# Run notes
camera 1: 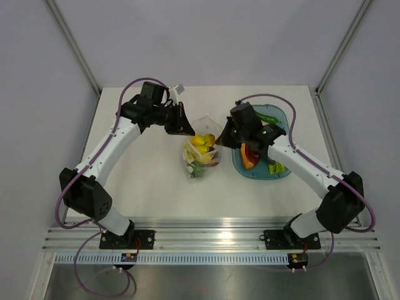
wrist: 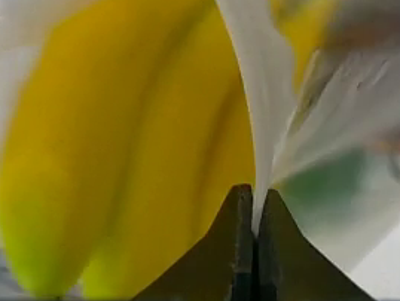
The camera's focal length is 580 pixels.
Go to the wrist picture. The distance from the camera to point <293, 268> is 91 mm.
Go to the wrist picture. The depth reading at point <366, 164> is 296 mm.
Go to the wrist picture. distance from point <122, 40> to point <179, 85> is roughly 24 mm
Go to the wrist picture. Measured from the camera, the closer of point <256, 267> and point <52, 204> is point <256, 267>.
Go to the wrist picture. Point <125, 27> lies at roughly 197 mm from the camera.
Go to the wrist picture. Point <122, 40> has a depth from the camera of 195 mm.
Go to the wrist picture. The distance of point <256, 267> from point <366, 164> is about 215 mm.
